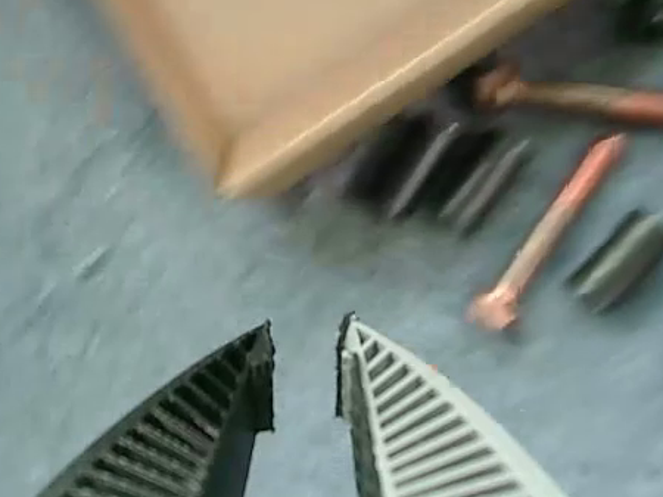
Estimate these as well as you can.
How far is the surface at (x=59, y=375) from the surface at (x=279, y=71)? 14.9 centimetres
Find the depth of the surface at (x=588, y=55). 22.9 centimetres
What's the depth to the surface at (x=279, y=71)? 24.1 centimetres
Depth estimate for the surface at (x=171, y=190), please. 25.5 centimetres
